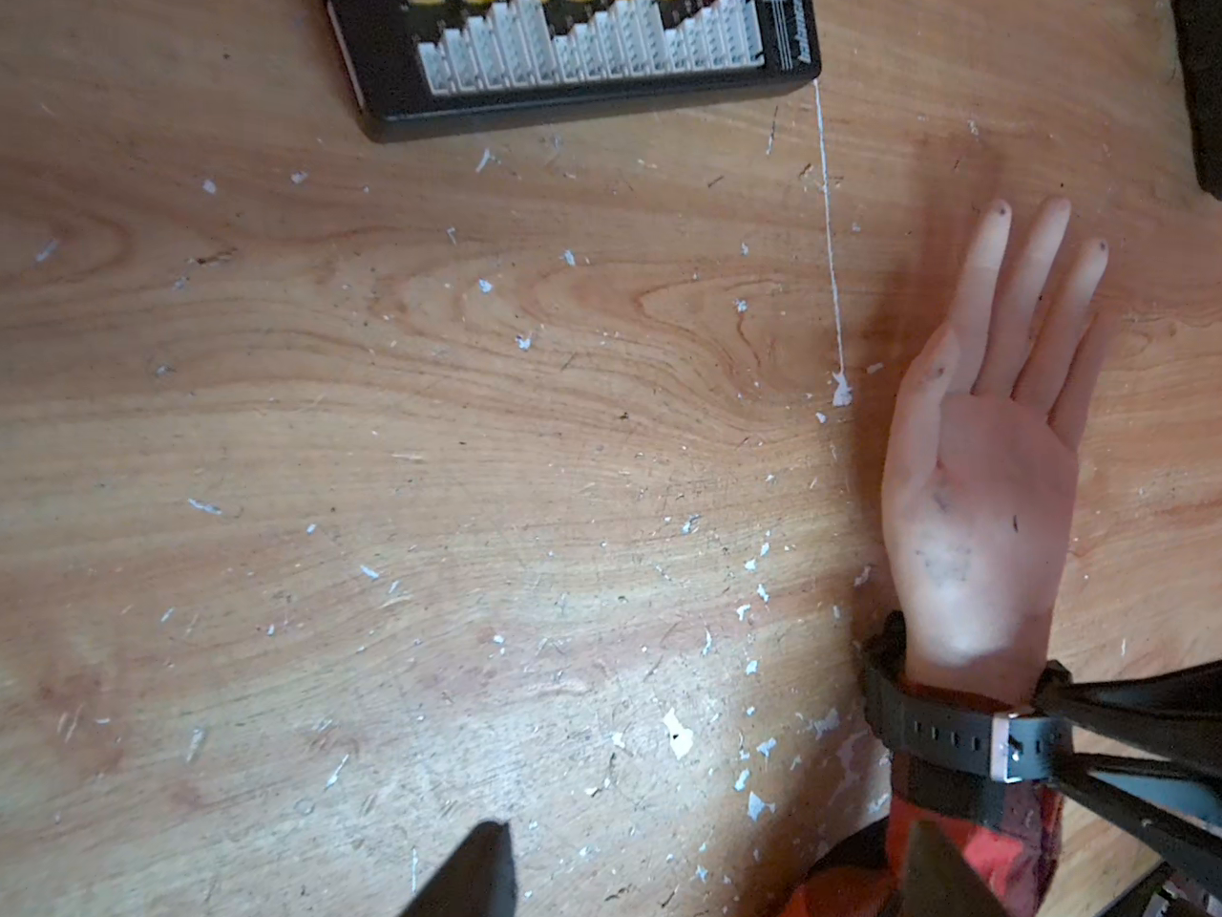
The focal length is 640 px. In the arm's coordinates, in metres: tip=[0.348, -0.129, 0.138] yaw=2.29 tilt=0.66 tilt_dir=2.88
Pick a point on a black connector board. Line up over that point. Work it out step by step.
Black connector board: pixel (454, 67)
Where the gripper would land: (490, 624)
Gap right in the picture ~ -0.008 m
Gap up in the picture ~ 0.138 m
Picture right, in the arm's axes = (cos(yaw), sin(yaw)) = (cos(2.29), sin(2.29)) = (-0.659, 0.752)
Picture up, in the arm's axes = (-sin(yaw), cos(yaw)) = (-0.752, -0.659)
Move = gap right * picture right + gap up * picture up = -0.008 * (-0.659, 0.752) + 0.138 * (-0.752, -0.659) = (-0.099, -0.097) m
Goal = tip + move = (0.348, -0.129) + (-0.099, -0.097) = (0.249, -0.226) m
Length of the move = sqrt((-0.099)**2 + (-0.097)**2) = 0.139 m
Lined up to begin with (within 0.02 m)? 0.139 >= 0.02, so no
